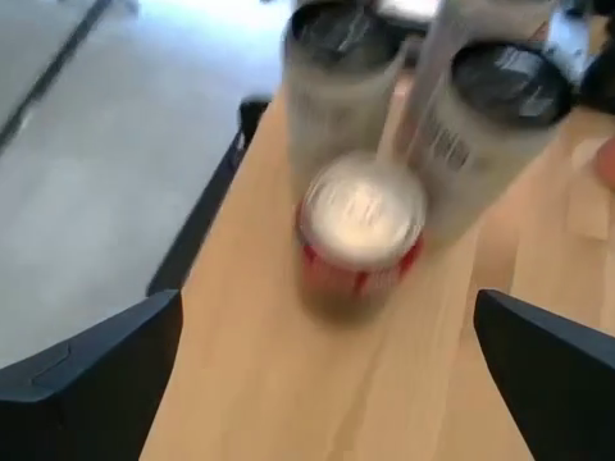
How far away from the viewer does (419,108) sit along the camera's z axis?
0.289 metres

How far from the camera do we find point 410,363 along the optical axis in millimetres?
278

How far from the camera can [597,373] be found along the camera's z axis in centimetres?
7.0

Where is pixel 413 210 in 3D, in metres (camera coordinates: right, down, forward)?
(0.052, -0.010, 0.208)

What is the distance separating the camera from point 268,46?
1.660 m

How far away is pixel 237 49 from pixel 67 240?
3.204 feet

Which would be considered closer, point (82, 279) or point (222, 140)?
point (82, 279)

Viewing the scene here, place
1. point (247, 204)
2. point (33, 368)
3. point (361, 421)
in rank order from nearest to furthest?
point (33, 368) < point (361, 421) < point (247, 204)

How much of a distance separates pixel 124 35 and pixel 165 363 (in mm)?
1946

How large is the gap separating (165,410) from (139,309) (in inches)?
8.05

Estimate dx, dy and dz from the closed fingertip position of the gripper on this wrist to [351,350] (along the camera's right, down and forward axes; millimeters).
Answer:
(25, 60, 170)

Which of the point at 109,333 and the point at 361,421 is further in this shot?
the point at 361,421

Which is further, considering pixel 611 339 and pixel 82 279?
pixel 82 279

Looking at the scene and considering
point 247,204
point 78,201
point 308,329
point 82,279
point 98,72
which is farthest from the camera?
point 98,72

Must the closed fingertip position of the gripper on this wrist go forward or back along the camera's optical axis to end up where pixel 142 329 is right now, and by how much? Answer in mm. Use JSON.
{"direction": "back", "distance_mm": 28}

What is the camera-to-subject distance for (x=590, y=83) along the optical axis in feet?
1.787

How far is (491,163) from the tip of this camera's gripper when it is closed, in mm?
116

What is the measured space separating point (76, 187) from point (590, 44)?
1.416m

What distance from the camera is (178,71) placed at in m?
1.603

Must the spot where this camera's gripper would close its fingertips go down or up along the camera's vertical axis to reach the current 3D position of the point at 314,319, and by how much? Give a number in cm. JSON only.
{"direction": "down", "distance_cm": 4.1}

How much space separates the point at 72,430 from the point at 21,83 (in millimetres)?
1961

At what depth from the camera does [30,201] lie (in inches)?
52.83

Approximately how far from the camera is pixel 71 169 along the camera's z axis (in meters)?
1.402

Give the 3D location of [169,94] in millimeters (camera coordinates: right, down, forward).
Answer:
(-525, -519, 1552)

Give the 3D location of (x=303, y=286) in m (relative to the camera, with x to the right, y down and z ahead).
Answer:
(-0.004, 0.040, 0.297)

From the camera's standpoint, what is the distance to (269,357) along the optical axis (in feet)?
0.905

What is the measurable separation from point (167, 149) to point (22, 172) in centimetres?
51.2
